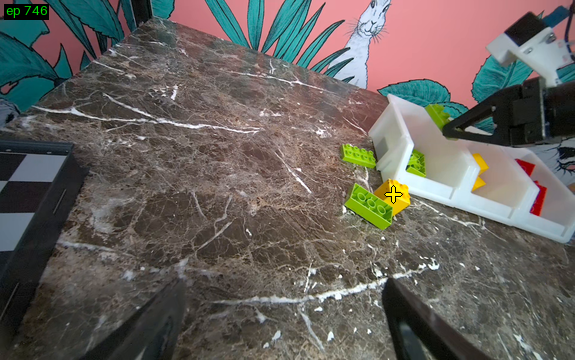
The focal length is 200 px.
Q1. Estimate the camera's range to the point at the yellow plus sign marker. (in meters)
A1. 0.289 m

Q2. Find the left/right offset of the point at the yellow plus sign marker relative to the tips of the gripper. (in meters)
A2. right 0.163 m

